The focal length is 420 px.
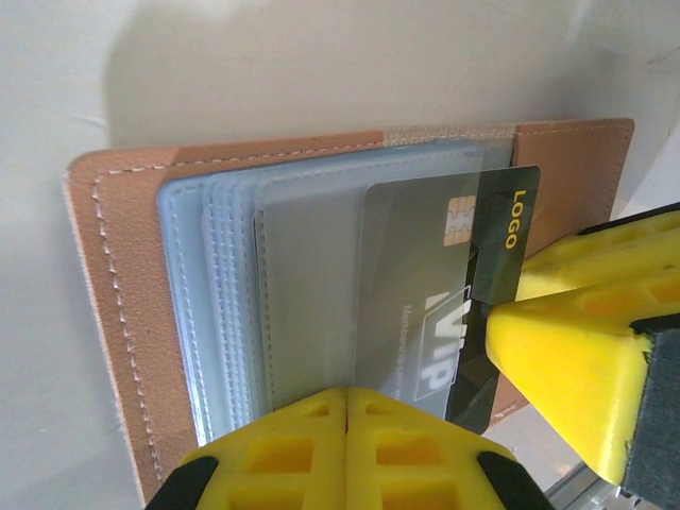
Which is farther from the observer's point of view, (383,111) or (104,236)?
(383,111)

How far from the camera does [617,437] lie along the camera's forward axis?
0.081 m

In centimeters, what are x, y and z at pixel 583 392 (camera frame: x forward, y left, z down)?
(8.4, -5.0, 2.8)

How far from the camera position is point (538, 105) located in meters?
0.119

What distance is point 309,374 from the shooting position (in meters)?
0.082

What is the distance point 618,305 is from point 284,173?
7.7 cm

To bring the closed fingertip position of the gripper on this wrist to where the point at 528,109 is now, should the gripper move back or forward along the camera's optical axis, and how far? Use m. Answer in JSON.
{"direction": "forward", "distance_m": 0.024}

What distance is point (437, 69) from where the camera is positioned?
9.5 cm

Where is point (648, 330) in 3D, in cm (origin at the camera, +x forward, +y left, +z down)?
(7.4, -5.5, 1.4)

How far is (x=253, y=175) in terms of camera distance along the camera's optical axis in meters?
0.066

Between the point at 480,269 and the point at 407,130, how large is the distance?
0.126 feet

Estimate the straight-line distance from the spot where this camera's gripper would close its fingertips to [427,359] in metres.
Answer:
0.023

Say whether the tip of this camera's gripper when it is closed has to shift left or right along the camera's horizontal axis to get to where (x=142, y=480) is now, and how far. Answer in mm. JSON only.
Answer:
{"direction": "left", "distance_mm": 41}

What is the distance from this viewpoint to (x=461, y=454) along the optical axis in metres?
0.063

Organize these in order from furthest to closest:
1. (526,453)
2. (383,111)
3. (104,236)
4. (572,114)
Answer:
(526,453) → (572,114) → (383,111) → (104,236)

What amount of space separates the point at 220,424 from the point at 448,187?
67 millimetres

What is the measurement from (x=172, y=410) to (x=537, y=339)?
0.079m

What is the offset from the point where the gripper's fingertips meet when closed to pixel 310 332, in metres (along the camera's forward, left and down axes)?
(-0.014, 0.007, -0.020)

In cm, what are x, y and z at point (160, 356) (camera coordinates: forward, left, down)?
(7.3, 3.2, 1.8)

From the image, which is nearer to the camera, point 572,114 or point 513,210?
point 513,210

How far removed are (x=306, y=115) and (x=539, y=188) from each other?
0.238ft

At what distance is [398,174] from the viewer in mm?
79

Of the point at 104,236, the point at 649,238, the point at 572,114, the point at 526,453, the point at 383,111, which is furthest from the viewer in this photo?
the point at 526,453

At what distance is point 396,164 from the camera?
0.258 feet

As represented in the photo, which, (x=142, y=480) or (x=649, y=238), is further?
(x=649, y=238)

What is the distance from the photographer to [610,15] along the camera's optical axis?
12.5 cm

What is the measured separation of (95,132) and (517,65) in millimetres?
101
